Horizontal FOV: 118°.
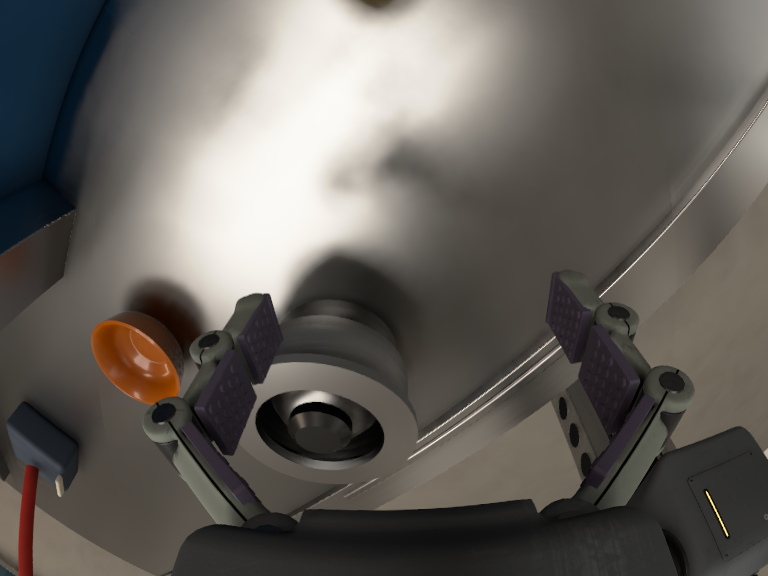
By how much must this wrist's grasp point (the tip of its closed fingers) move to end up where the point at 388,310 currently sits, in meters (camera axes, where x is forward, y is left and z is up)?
(0.121, 0.007, -0.009)

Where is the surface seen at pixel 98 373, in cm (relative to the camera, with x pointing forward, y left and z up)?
(31.1, 30.8, -9.2)

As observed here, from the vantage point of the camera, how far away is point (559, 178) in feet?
0.687

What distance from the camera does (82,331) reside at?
283 mm

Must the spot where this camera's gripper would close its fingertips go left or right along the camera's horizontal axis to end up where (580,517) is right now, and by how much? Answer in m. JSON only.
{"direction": "right", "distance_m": 0.018}

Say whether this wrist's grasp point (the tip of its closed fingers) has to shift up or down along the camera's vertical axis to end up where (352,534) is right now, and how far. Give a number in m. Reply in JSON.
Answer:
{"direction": "down", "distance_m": 0.030}

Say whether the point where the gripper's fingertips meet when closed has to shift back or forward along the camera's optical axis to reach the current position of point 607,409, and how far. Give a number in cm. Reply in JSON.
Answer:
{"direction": "back", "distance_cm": 5.2}

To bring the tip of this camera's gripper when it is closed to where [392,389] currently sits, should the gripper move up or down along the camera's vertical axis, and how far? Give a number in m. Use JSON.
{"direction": "down", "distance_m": 0.047}

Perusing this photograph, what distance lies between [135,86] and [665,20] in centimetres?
35.0

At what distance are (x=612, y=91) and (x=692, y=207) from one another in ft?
0.351

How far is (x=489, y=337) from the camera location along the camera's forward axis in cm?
27.1

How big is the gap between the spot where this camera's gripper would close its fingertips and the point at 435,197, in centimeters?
10.3

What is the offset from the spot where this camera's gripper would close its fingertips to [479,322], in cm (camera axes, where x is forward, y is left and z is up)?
(12.5, -5.9, -1.8)

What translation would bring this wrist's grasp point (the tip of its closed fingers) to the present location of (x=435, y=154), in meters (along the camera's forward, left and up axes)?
(0.067, -0.019, 0.085)

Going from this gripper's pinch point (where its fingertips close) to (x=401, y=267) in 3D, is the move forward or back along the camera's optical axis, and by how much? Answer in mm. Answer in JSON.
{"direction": "forward", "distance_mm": 104}

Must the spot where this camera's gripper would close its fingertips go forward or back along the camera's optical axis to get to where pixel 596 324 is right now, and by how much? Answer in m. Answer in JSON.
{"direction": "back", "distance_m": 0.036}

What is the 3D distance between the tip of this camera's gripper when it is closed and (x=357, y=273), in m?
0.112

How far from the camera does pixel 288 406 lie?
21.6 centimetres

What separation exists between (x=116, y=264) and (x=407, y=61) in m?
0.261

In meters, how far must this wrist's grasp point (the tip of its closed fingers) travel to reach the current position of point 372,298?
0.118
